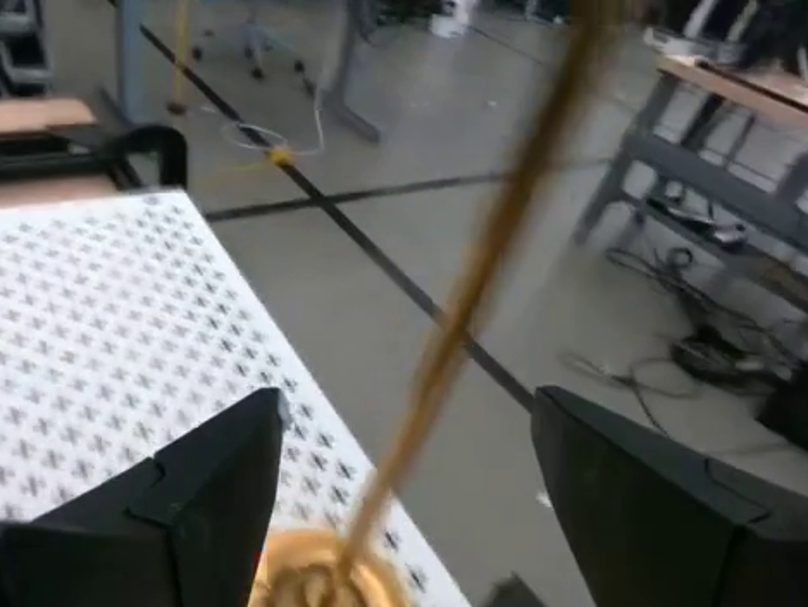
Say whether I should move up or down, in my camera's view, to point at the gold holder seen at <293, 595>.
It has to go down to point at the gold holder seen at <293, 595>.

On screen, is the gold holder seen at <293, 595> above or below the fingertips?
The gold holder seen at <293, 595> appears below the fingertips in the frame.

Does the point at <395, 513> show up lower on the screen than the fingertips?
Yes.

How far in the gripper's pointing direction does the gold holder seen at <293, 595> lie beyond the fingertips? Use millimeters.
33 millimetres ahead.

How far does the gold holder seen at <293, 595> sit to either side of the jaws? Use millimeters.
Around 29 millimetres left.

